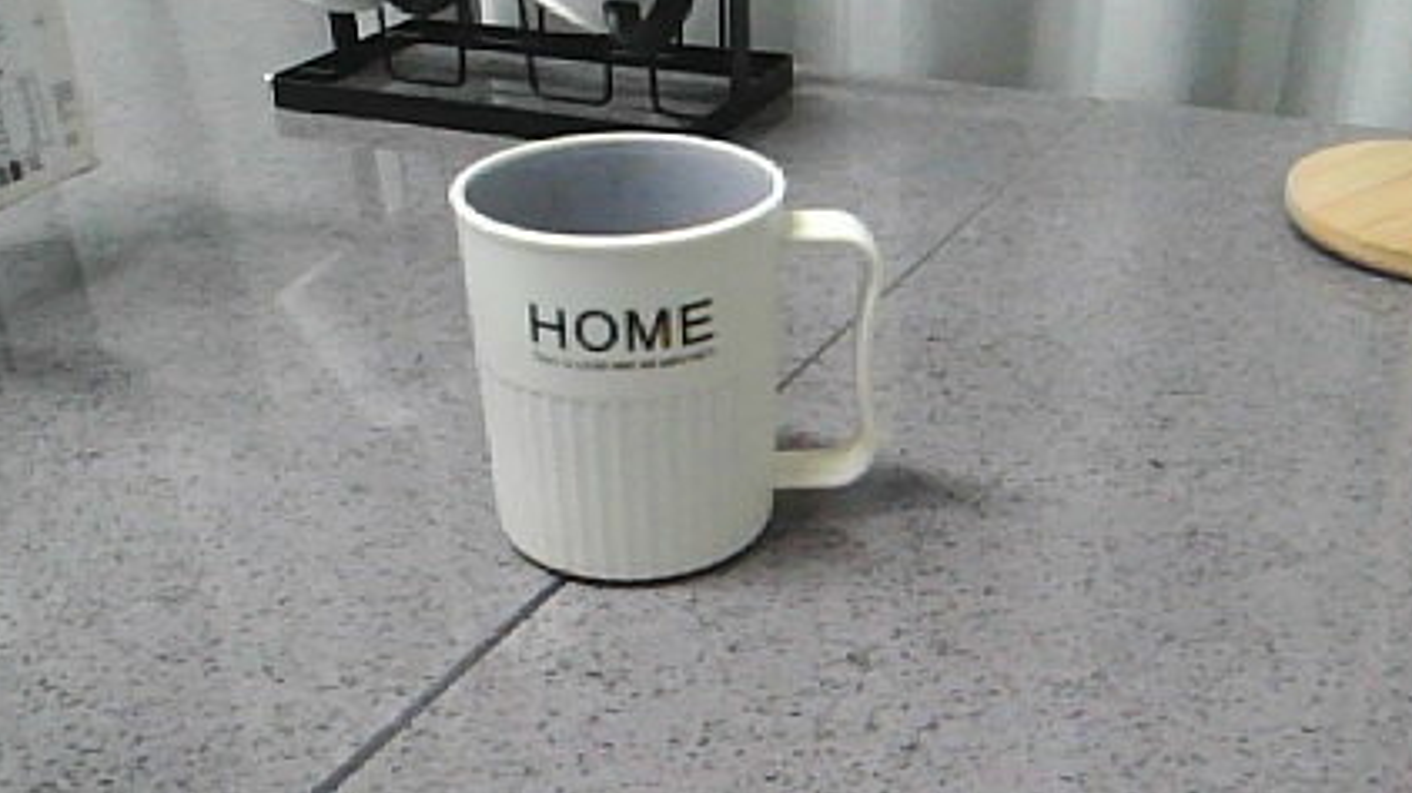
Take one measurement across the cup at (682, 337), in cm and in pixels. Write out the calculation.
Actual size: about 11.5 cm
Edge pixels: (651, 134), (716, 561)
Apparent size = sqrt((716 - 651)^2 + (561 - 134)^2) = 432 px
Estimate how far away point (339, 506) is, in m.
0.466
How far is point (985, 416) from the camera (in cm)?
50.7
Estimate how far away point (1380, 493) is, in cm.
46.1
